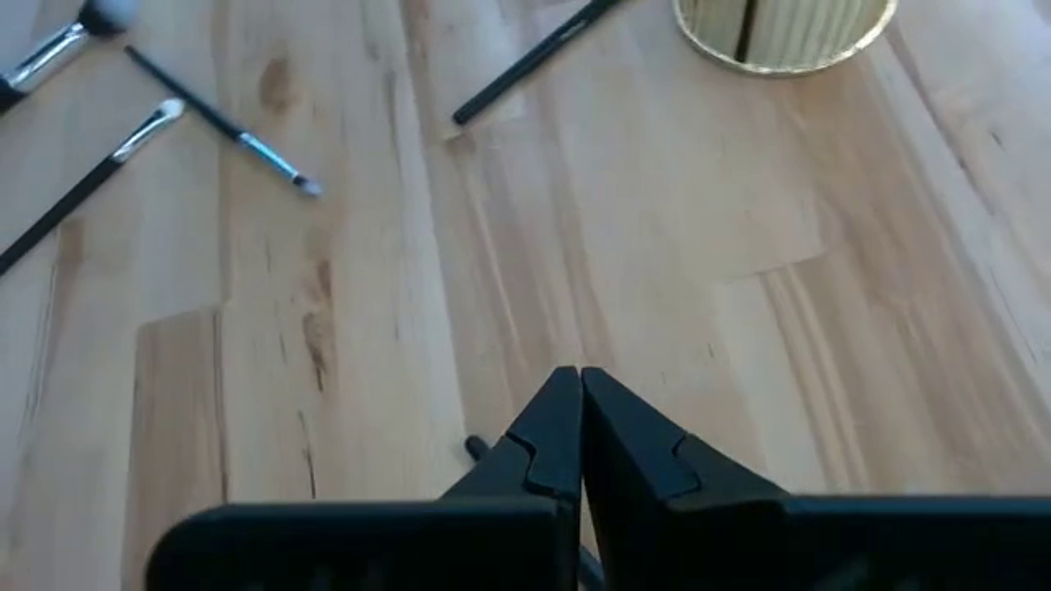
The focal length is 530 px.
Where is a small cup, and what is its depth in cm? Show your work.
Pixel: (775, 38)
Opposite edges: (687, 37), (877, 37)
Span in the image = 877 - 687 = 190 px
Physical span: about 6.6 cm
Depth = focal length * physical span / span in the image = 530 * 6.6 / 190 = 18.4 cm
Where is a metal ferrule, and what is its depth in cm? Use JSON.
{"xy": [68, 41], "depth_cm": 27.1}
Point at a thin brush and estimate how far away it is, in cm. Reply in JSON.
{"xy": [232, 130], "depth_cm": 23.5}
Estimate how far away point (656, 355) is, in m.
0.170
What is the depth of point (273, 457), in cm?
18.4
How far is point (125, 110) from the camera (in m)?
0.257
